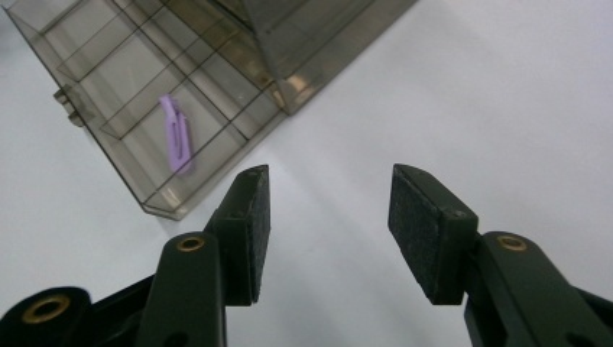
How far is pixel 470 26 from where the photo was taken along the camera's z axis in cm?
19.8

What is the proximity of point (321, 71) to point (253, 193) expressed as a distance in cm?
12.4

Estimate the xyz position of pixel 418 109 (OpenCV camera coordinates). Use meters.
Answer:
(0.067, -0.039, 0.186)

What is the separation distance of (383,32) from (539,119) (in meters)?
0.11

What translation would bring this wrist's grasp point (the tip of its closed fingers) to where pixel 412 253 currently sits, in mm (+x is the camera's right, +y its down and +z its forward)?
(22, 14, -23)

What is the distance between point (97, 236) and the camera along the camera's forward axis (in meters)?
0.20

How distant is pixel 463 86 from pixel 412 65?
3.2 cm

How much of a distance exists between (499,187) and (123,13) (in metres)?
0.31

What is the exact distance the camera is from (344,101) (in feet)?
0.64

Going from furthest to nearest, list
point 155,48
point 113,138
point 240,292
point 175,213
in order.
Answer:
point 155,48 → point 113,138 → point 175,213 → point 240,292

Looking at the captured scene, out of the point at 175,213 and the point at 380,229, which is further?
the point at 175,213

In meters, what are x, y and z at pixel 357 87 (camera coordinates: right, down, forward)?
(0.033, -0.055, 0.198)

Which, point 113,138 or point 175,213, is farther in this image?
point 113,138

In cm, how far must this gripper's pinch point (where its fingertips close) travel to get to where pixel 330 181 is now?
7.0

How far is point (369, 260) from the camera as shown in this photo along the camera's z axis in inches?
6.50

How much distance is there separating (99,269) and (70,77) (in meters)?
0.15

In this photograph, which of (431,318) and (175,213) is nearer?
(431,318)

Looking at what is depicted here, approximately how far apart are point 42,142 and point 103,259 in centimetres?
10.9

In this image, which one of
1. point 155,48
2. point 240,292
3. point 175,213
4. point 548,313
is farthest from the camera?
point 155,48

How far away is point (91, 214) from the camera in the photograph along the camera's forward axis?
0.20 m

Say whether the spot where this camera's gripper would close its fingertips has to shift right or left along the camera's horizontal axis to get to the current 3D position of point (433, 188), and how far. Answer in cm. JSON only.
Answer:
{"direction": "right", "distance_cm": 2.6}

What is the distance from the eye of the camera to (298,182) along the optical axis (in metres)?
0.18

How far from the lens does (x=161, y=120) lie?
215mm

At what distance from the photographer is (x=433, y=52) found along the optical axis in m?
0.20

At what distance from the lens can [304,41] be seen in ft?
0.52

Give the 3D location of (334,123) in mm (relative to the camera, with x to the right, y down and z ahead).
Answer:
(18, -31, 193)

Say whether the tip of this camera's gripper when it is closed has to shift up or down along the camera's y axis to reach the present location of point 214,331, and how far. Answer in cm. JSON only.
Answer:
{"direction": "down", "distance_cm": 1.6}
